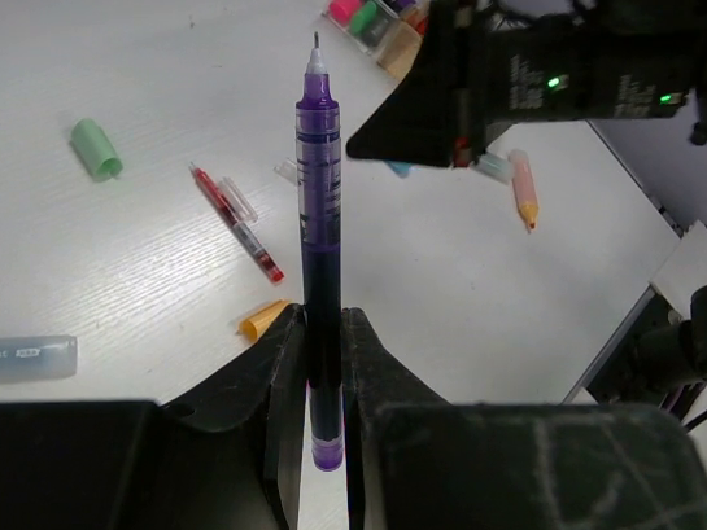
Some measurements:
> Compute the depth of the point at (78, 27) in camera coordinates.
Estimated at 41.9 cm.
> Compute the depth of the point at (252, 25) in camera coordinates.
Estimated at 50.7 cm.
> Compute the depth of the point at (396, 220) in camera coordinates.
Estimated at 48.8 cm.
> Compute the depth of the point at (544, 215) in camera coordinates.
Estimated at 59.0 cm.
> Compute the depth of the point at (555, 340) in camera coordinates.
Estimated at 52.0 cm.
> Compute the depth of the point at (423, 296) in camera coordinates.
Estimated at 46.8 cm.
